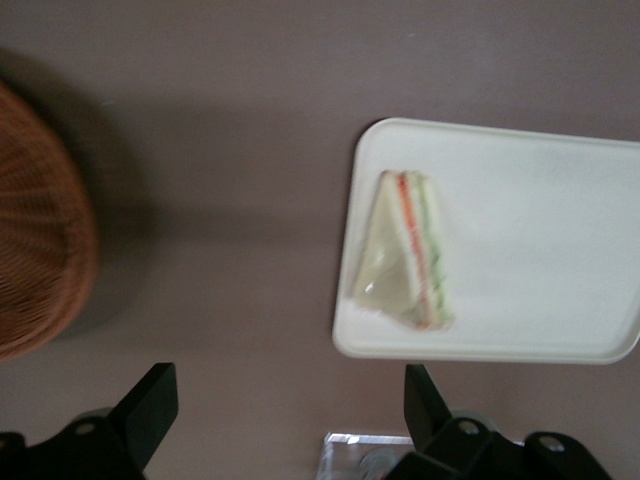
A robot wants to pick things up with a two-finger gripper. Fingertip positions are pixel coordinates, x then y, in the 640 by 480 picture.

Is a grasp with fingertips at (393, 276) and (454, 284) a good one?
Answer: Yes

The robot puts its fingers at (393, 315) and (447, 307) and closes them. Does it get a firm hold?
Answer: Yes

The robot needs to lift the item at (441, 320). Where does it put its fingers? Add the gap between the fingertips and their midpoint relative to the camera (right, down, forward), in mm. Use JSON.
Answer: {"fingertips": [[392, 285], [452, 284]], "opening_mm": 64, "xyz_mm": [103, 41, 398]}

